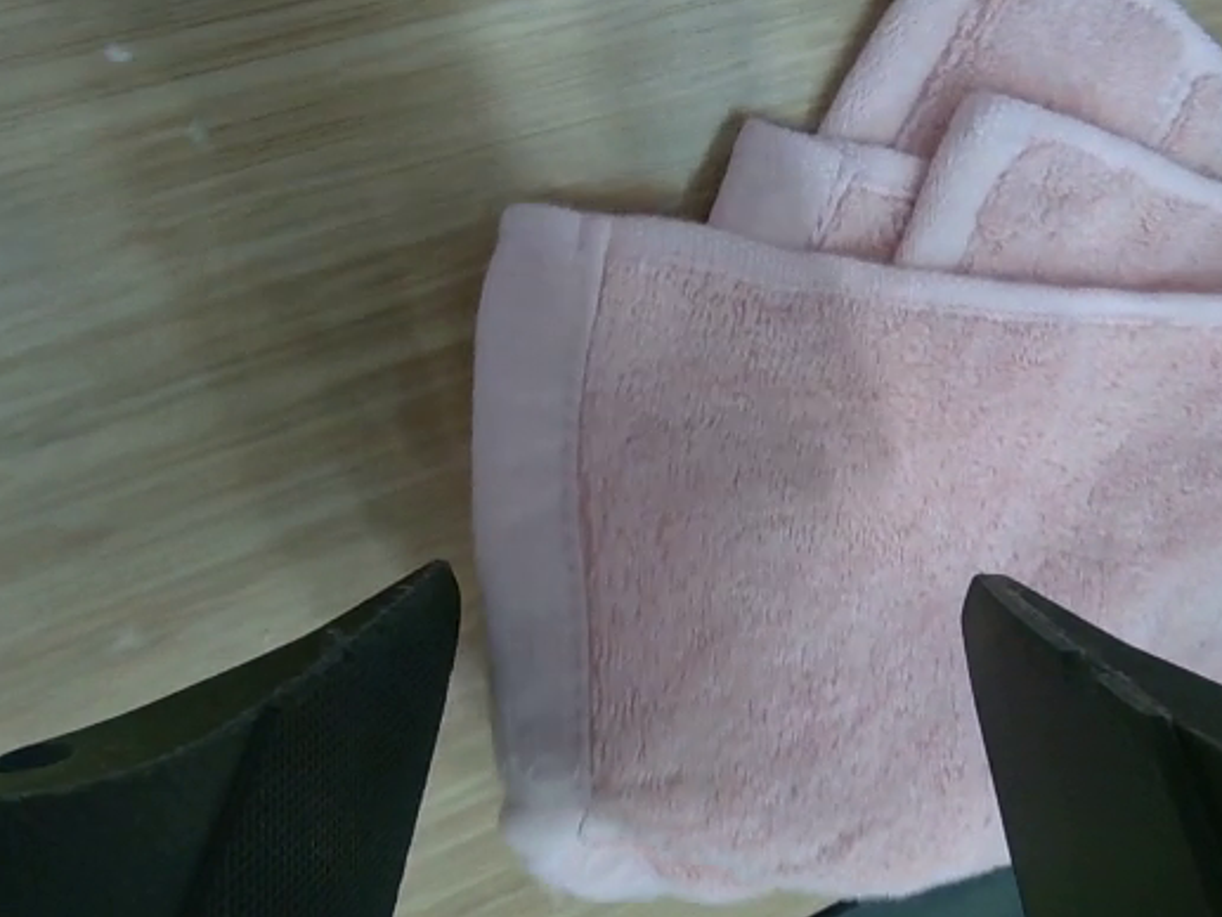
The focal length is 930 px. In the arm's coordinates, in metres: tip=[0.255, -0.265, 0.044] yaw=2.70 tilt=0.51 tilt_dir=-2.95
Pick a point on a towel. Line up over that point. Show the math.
Towel: at (1071, 324)
Going straight down, the gripper lands at: (702, 563)
Gap right in the picture ≈ 0.079 m
Gap up in the picture ≈ 0.025 m
Picture right, in the arm's axes = (cos(yaw), sin(yaw)) = (cos(2.70), sin(2.70)) = (-0.904, 0.427)
Picture up, in the arm's axes = (-sin(yaw), cos(yaw)) = (-0.427, -0.904)
Move = gap right × picture right + gap up × picture up = 0.079 × (-0.904, 0.427) + 0.025 × (-0.427, -0.904) = (-0.082, 0.011) m
Goal = tip + move = (0.255, -0.265) + (-0.082, 0.011) = (0.173, -0.254) m
Length of the move = √((-0.082)² + 0.011²) = 0.083 m
Lined up to begin with (within 0.02 m)? 0.083 ≥ 0.02, so no
